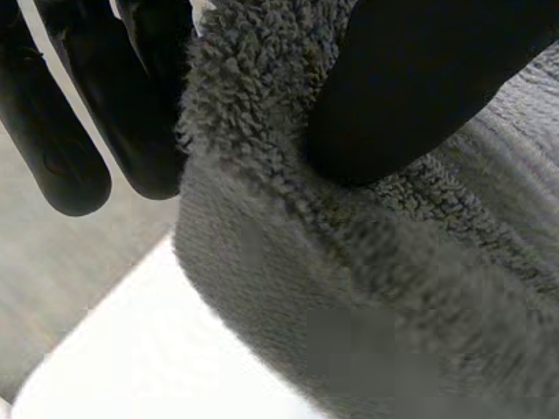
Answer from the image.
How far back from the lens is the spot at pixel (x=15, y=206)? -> 23 inches.
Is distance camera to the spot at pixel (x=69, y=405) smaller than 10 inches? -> Nope.
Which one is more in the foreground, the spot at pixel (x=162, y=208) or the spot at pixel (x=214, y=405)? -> The spot at pixel (x=214, y=405).
